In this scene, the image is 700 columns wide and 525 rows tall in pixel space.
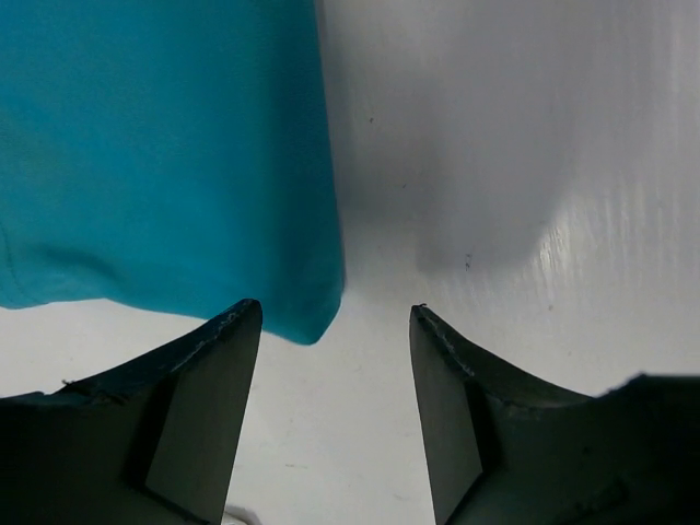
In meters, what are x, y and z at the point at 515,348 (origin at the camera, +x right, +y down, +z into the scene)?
(0.065, 0.032, 0.168)

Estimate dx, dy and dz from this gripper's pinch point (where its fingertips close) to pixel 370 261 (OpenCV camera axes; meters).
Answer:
(0.014, -0.018, 0.020)

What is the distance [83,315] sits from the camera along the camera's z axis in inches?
10.05

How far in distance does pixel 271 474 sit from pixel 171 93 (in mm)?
237

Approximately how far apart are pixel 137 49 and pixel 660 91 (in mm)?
158

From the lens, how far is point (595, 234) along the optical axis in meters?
0.136

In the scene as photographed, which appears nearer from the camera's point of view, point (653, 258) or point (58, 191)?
point (653, 258)

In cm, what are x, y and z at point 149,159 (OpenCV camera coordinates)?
(-7.6, -4.1, 16.2)

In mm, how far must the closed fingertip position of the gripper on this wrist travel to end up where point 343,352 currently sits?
56

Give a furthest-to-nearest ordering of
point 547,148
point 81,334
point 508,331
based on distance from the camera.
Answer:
point 81,334 > point 508,331 > point 547,148

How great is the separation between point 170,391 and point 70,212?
5.83 inches

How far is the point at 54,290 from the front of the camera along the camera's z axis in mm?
212

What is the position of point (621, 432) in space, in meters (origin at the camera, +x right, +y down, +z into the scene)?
(0.025, 0.015, 0.039)

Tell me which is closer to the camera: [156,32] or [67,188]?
[156,32]

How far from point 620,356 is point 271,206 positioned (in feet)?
0.454

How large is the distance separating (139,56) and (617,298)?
0.180 m

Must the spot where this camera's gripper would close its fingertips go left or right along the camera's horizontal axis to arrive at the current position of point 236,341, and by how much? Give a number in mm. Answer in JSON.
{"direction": "left", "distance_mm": 26}

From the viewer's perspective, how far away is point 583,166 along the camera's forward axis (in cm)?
12.8

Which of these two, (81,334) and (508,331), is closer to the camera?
(508,331)

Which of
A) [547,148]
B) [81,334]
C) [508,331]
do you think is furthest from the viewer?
[81,334]

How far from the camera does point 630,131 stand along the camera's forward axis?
119 millimetres

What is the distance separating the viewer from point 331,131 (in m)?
0.148

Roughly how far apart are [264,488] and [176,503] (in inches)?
9.31

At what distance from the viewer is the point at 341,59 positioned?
0.134 metres

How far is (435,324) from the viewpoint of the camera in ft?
0.396

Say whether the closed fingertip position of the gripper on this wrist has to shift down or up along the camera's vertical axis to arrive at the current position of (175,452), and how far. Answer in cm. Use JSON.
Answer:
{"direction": "down", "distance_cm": 1.8}

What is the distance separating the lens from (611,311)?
147 mm
